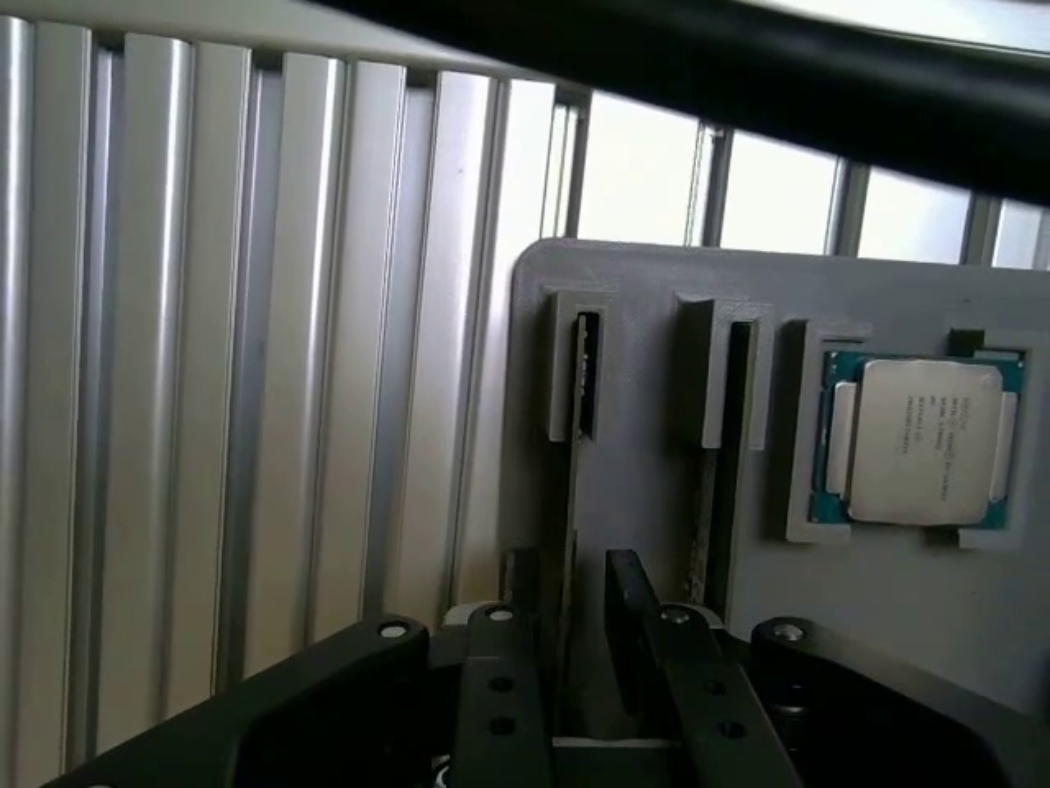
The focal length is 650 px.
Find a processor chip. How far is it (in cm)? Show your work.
Position in the image: (916, 430)
Edges: (821, 436), (1009, 445)
Apparent size = √((1009 - 821)² + (445 - 436)²) = 188 px
Real size ≈ 5.0 cm
Distance from the camera = focal length × real size / apparent size = 650 × 5.0 / 188 = 17.3 cm
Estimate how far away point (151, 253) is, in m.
0.169
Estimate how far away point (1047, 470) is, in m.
0.181
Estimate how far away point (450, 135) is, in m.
0.171
